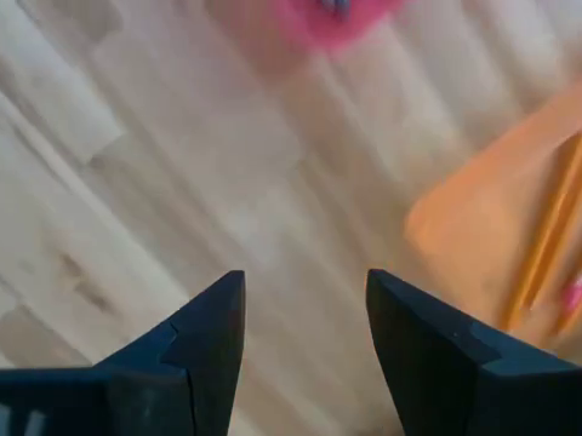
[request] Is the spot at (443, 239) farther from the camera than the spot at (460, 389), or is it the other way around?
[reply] The spot at (443, 239).
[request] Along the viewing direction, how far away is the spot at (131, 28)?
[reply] 24.0 cm.
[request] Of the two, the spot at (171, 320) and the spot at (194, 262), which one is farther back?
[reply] The spot at (194, 262).
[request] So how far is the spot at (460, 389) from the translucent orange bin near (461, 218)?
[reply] 25.1 cm.
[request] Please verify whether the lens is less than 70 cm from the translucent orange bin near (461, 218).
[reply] Yes.
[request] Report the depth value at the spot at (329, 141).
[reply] 27.1 cm.
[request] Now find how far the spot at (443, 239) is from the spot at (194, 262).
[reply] 18.3 cm.
